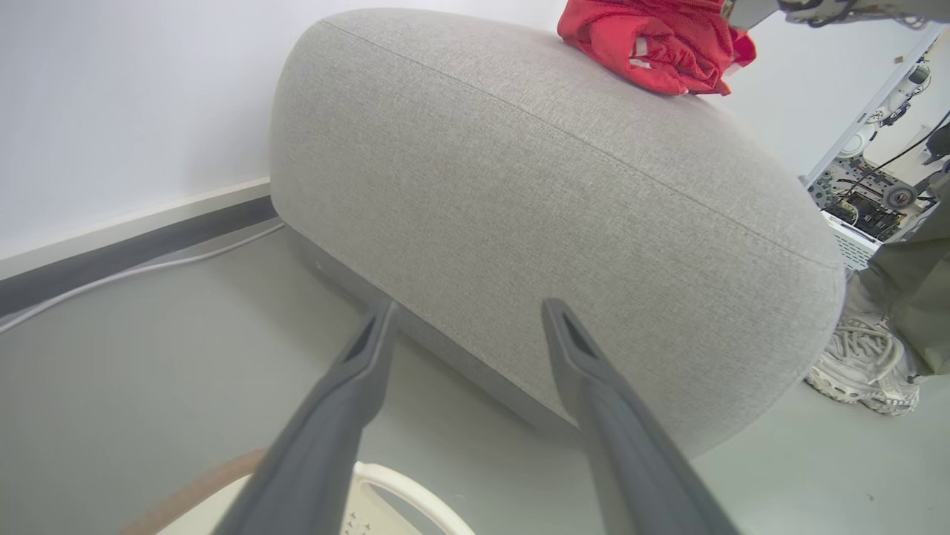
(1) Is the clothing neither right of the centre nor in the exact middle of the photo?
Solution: no
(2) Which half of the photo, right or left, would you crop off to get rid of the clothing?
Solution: right
